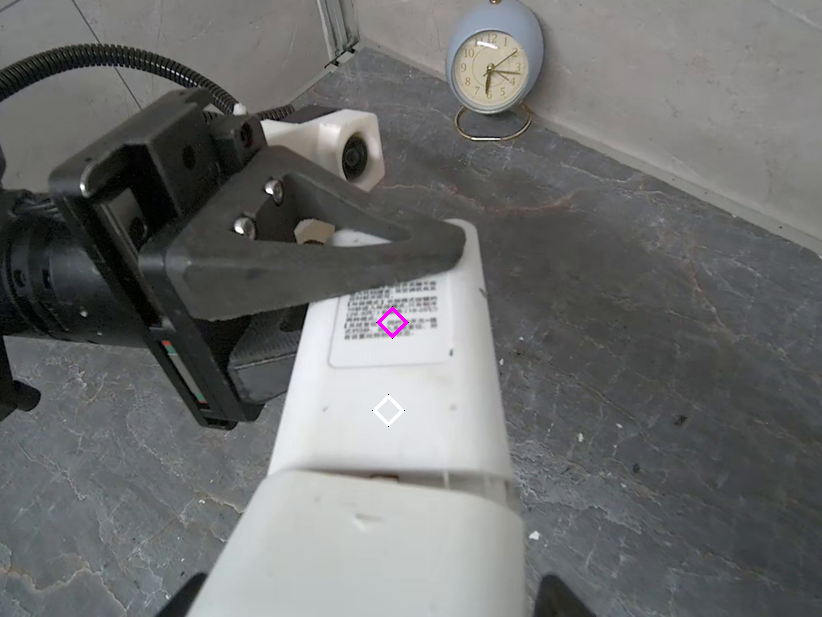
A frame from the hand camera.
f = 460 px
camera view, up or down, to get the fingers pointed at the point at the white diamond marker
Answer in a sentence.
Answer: For pointing at the point at the white diamond marker, the required shift in the wrist image is up.
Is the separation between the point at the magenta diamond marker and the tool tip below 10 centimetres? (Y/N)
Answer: Y
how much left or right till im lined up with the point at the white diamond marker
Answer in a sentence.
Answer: Measured left/right from the fingertips, the point at the white diamond marker sits 0.4 centimetres to the right.
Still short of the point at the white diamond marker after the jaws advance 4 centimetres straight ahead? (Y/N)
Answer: N
